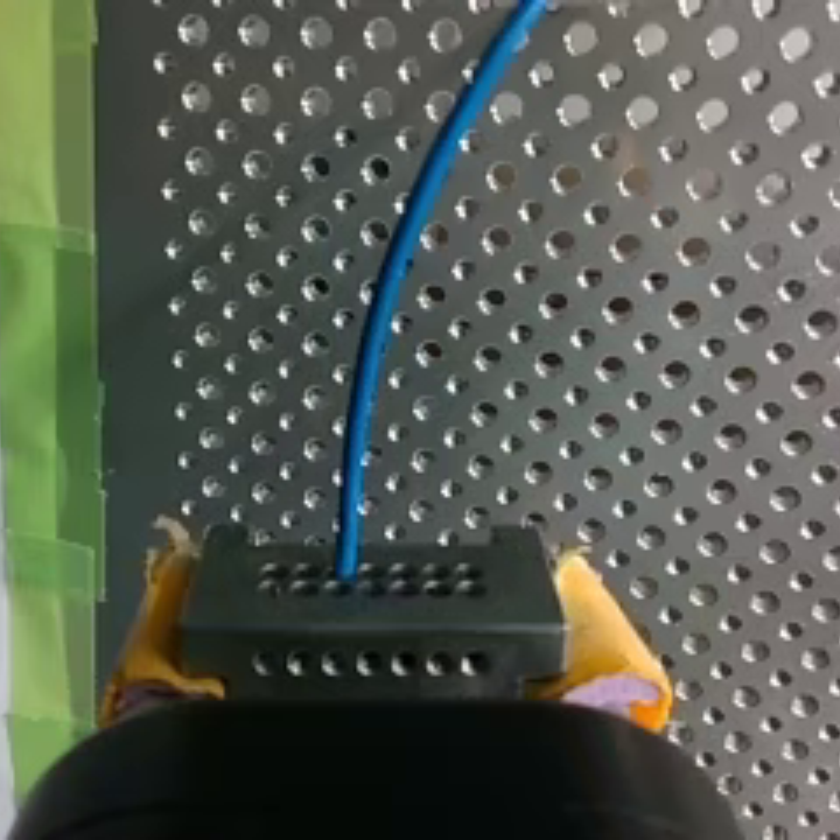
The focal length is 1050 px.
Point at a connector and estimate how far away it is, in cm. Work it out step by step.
Location: (372, 635)
Endpoints: (187, 612), (558, 612)
Apparent size = 558 - 187 = 371 px
Real size: about 4.3 cm
Depth = focal length * real size / apparent size = 1050 * 4.3 / 371 = 12.2 cm
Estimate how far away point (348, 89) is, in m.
0.328
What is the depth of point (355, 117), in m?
0.331
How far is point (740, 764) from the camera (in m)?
0.393
